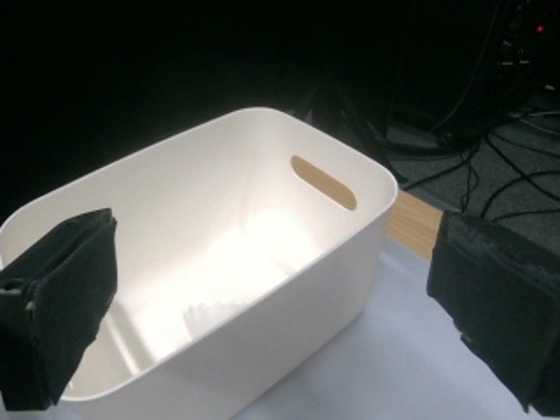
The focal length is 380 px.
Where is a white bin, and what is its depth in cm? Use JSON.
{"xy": [251, 203], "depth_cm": 42.4}
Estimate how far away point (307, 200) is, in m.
0.371
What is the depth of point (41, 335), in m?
0.064
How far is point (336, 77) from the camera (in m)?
1.441
